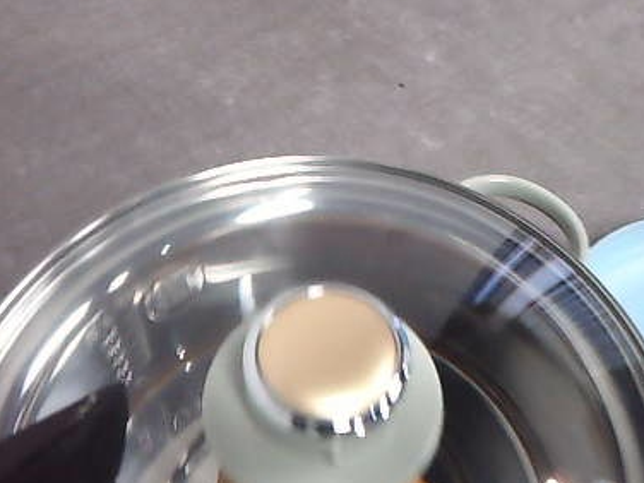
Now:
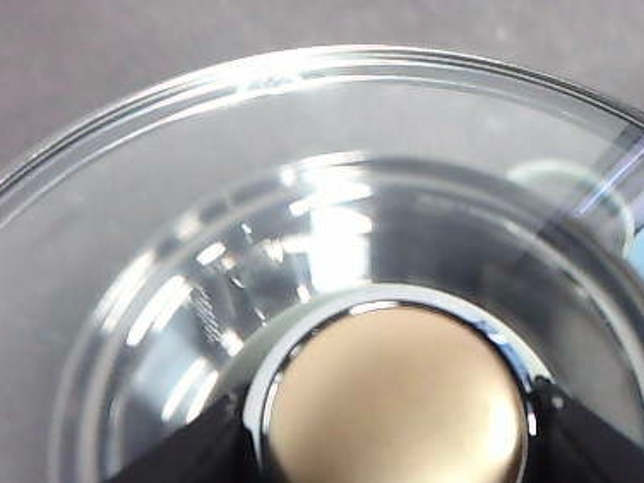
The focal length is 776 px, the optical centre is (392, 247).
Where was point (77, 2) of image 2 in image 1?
out of view
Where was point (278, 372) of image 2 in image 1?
moved
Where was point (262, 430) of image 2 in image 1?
moved
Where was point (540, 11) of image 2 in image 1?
[468, 34]
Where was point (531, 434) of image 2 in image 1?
moved
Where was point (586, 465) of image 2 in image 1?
on the gripper
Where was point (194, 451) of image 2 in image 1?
on the gripper
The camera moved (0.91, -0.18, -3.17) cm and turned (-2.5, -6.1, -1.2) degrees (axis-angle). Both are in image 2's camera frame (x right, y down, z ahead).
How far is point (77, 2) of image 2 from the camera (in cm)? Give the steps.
Match in image 1: out of view, so can't triangulate
Depth ≈ 61.8 cm
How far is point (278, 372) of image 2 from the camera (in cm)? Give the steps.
Match in image 1: it moved, so can't triangulate
Depth ≈ 11.6 cm
